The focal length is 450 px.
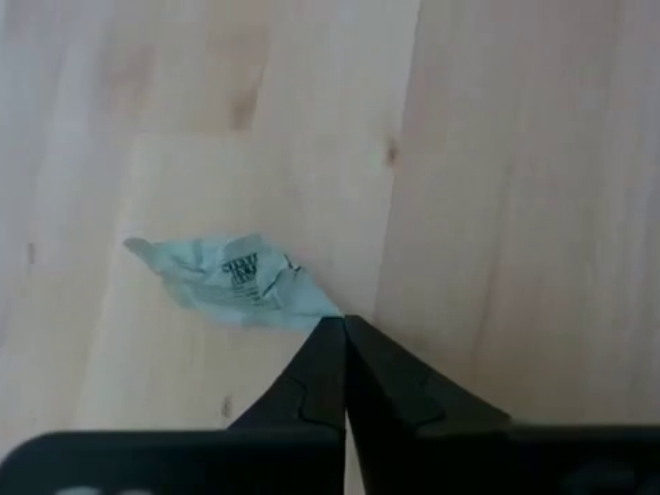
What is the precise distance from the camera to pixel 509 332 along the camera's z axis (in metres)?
0.10

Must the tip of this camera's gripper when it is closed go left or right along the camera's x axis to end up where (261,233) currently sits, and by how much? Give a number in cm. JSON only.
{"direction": "left", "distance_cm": 2.1}

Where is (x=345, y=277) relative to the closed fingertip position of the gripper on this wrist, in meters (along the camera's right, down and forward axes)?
(0.002, -0.012, 0.006)

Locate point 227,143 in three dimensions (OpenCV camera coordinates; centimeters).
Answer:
(-3.2, -3.2, 13.5)

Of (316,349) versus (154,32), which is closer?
(316,349)

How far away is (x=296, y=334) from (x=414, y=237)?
0.04 m

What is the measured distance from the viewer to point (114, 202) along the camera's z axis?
5.75 inches

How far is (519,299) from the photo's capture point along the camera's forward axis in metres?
0.10

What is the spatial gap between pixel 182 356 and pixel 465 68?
0.11 m

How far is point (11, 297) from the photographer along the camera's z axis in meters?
0.15

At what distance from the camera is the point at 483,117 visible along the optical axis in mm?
111

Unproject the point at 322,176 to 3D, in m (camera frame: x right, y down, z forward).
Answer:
(-0.002, -0.019, 0.123)

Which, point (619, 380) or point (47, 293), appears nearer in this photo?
point (619, 380)

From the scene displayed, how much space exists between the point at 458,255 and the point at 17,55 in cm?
19.7

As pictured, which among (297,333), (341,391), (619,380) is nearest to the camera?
(341,391)

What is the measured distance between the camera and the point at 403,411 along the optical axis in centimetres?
6.3

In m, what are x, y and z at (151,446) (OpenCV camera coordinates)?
(-0.014, 0.016, 0.034)

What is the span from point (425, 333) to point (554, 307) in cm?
2.8

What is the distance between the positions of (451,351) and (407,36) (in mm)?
83

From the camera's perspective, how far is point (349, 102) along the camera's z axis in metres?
0.12

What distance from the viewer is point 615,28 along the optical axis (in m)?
0.10

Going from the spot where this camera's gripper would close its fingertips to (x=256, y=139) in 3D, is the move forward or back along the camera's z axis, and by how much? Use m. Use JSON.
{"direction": "forward", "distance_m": 0.022}

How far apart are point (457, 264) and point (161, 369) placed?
89 millimetres

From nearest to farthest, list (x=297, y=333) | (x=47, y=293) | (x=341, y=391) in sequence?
(x=341, y=391) → (x=297, y=333) → (x=47, y=293)

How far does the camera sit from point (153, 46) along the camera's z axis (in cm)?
15.3

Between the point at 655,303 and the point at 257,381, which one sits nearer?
the point at 655,303

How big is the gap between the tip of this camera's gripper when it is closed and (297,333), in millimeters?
13
